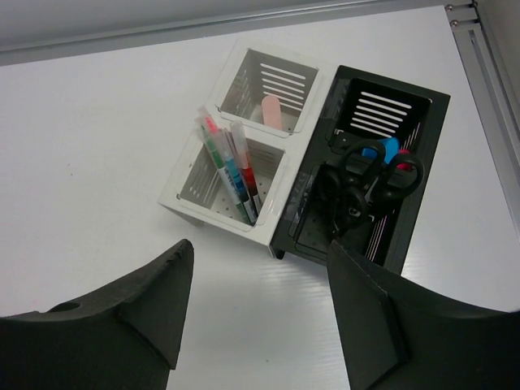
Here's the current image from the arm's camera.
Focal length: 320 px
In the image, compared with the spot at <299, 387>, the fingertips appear higher.
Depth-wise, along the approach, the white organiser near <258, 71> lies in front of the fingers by 25 cm.
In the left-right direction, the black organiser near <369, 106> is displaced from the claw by 11 cm to the right.
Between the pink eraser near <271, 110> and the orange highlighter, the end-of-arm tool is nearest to the orange highlighter.
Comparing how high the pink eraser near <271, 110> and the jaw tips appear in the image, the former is higher.
